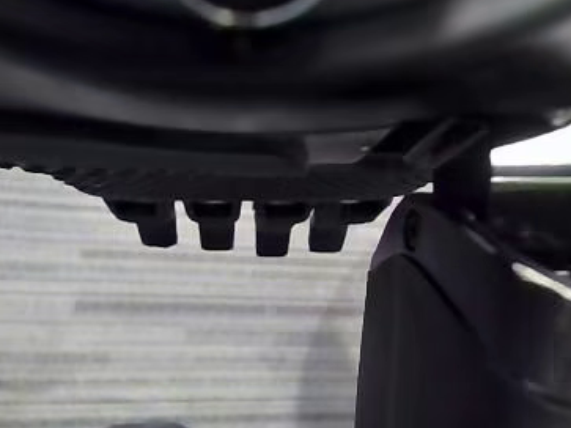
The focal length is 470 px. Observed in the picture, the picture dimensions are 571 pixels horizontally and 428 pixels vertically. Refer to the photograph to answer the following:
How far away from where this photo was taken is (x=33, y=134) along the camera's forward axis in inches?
2.44

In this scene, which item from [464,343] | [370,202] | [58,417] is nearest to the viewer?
[464,343]

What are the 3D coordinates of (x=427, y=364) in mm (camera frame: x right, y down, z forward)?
(19, 20, 62)

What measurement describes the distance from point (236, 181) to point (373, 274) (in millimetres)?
28

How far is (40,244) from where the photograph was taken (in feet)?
1.908

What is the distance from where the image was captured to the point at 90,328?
552 mm

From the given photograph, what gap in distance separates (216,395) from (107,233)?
0.257 meters

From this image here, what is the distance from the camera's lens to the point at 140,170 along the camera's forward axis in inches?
2.93

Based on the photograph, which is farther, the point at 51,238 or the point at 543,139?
the point at 51,238

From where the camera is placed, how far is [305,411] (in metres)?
0.574

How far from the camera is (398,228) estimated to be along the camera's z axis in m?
0.071

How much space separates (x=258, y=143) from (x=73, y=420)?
1.843ft

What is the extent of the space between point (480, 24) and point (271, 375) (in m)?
0.579

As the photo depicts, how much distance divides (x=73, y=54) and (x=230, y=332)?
57.0cm

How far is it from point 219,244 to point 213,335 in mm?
491

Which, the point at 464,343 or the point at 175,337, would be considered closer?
the point at 464,343

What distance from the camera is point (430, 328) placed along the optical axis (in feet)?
0.202

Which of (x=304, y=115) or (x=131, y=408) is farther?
(x=131, y=408)

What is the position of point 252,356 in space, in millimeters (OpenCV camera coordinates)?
(-43, 185, 586)

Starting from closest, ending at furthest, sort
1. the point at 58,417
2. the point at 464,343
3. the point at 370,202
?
the point at 464,343, the point at 370,202, the point at 58,417

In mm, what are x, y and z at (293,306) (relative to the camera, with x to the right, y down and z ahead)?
(11, 127, 630)

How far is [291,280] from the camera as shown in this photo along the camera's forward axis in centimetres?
64.5

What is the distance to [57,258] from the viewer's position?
579 millimetres
